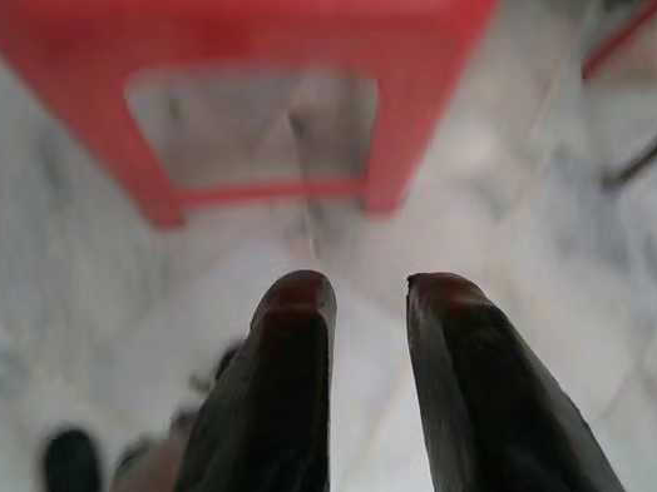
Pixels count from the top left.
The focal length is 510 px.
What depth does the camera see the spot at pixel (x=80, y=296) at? about 0.641m
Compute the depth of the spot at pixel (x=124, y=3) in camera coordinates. about 0.229m
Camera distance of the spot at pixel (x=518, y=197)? about 0.689m
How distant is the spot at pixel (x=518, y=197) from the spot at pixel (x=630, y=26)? about 0.332m
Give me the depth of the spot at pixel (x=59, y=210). about 0.645m
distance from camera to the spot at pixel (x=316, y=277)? about 0.148m
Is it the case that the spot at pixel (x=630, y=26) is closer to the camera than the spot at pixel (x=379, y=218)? yes
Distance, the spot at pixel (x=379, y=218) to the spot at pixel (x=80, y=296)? about 0.389m
